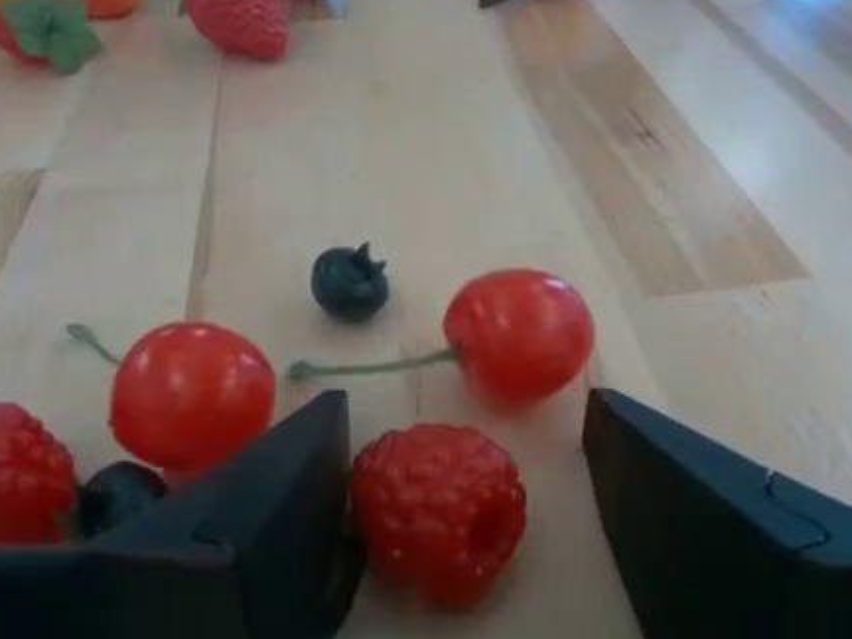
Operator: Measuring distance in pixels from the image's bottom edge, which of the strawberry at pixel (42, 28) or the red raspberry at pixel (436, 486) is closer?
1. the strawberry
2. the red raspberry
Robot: 2
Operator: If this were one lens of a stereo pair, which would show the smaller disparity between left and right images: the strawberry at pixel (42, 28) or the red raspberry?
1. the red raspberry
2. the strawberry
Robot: 2
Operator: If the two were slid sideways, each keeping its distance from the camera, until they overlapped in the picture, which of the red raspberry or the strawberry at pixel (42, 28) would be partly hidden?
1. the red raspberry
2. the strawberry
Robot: 2
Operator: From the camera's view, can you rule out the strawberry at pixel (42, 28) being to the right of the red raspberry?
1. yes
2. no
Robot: 1
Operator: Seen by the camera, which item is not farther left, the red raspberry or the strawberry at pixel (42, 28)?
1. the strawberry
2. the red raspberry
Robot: 2
